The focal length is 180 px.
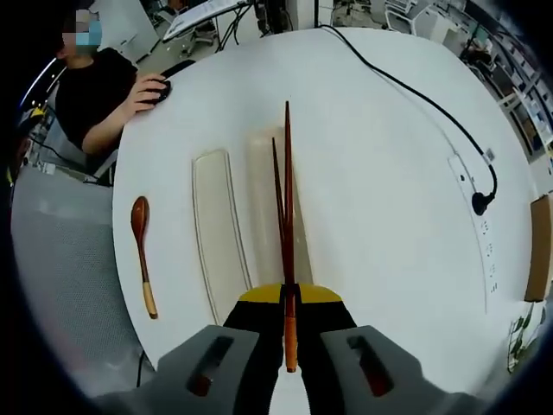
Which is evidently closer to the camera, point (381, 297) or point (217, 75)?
point (381, 297)

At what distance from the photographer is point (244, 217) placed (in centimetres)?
20.0

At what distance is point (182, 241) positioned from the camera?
0.201 metres

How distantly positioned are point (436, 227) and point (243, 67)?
42.3cm

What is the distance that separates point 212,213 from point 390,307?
235mm

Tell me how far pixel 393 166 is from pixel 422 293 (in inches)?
6.53

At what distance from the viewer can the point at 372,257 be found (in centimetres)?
17.6

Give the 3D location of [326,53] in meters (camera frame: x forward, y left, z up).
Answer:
(0.276, -0.083, 0.306)

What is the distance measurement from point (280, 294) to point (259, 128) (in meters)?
0.208

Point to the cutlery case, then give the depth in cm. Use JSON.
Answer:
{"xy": [259, 173], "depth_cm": 21.0}

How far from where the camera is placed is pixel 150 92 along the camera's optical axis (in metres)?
0.255

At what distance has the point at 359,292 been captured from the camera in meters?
0.167

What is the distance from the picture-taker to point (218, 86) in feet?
0.889

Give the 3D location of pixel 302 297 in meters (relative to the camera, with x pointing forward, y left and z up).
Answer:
(0.086, -0.009, -0.050)

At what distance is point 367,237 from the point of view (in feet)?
0.599

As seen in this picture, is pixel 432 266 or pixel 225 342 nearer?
pixel 225 342

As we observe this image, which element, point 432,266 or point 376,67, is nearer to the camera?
point 432,266

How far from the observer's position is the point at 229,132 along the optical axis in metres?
0.236
